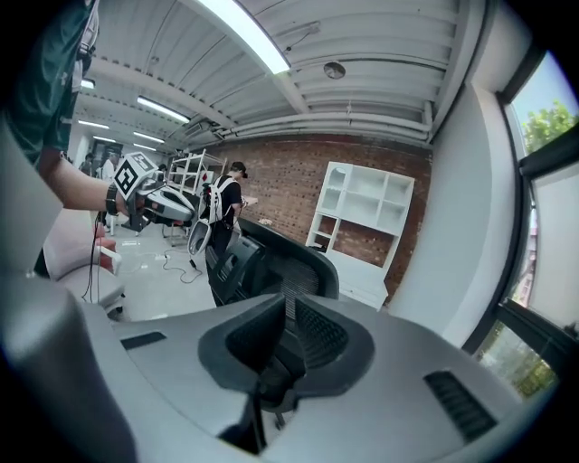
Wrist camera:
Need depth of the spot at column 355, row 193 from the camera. 142 centimetres.
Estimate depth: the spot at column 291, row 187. 215 centimetres.
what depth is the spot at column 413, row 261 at 125 centimetres.
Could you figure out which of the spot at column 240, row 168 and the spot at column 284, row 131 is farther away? The spot at column 284, row 131.
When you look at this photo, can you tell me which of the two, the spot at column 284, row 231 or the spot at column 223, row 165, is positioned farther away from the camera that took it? The spot at column 223, row 165.
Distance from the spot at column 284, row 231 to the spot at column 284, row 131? 173 centimetres.
